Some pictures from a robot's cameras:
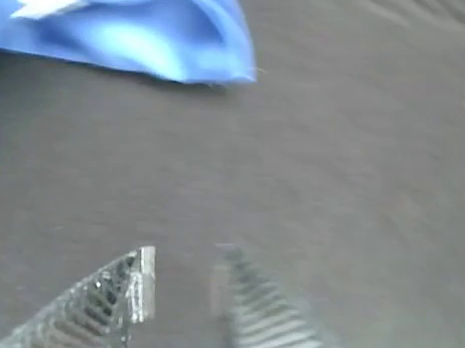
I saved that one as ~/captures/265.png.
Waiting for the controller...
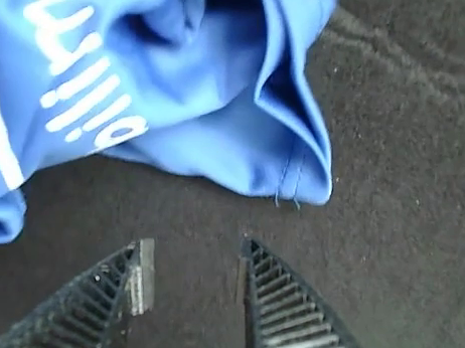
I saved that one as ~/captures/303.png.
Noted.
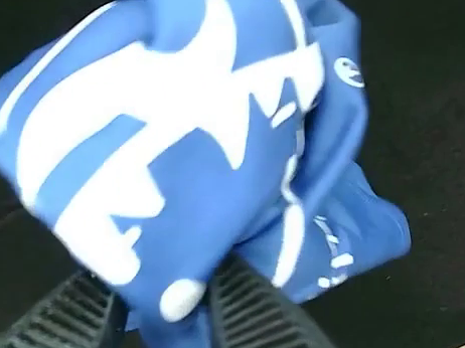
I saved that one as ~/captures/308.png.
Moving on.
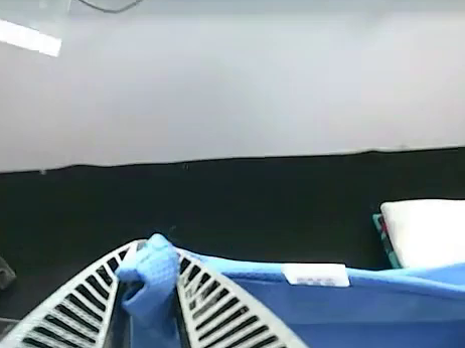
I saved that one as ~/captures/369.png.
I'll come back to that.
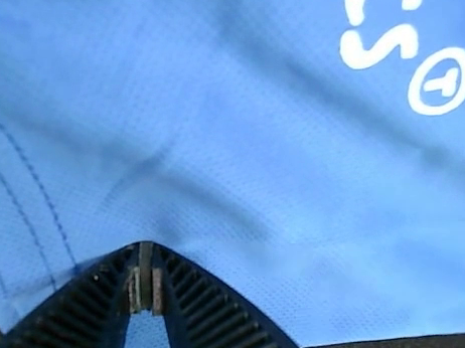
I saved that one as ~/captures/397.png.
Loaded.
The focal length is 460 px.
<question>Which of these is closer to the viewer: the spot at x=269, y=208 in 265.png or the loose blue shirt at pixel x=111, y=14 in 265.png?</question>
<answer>the loose blue shirt at pixel x=111, y=14 in 265.png</answer>
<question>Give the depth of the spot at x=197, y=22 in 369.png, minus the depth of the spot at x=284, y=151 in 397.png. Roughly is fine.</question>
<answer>390 mm</answer>
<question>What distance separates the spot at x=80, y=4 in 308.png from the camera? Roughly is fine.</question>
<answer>247 mm</answer>
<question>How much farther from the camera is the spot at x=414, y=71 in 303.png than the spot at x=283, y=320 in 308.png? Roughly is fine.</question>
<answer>75 mm</answer>
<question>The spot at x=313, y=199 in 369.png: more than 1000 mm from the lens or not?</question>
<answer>no</answer>
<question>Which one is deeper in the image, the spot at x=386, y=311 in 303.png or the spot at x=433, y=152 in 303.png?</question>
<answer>the spot at x=386, y=311 in 303.png</answer>
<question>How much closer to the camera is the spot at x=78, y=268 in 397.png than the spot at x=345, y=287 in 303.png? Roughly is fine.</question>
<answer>84 mm</answer>
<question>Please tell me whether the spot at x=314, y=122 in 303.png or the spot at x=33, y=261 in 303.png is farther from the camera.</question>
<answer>the spot at x=33, y=261 in 303.png</answer>
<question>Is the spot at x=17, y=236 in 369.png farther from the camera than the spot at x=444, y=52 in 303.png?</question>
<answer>yes</answer>
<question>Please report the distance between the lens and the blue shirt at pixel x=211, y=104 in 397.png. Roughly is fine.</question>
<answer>114 mm</answer>
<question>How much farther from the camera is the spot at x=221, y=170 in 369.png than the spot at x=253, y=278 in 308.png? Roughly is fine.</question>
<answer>599 mm</answer>
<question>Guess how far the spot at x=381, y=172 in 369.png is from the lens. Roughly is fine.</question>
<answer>717 mm</answer>
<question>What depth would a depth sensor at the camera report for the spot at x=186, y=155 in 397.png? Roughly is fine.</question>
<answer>116 mm</answer>
